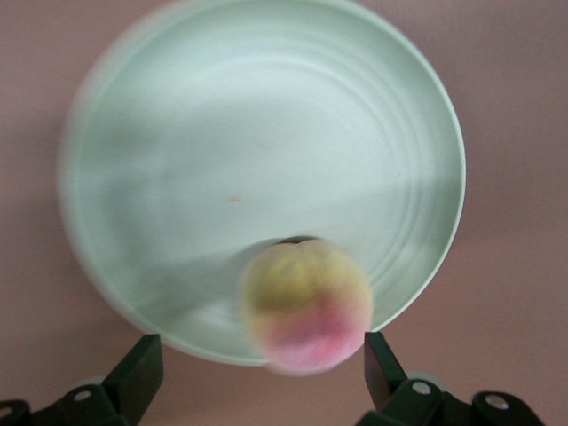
the pale green plate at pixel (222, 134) less than 200 mm from the end effector fingertips
Write 1 for yes and 0 for no.
1

How distant is the peach from the gripper fingertips? Roughly is fine.
Estimated at 31 mm.

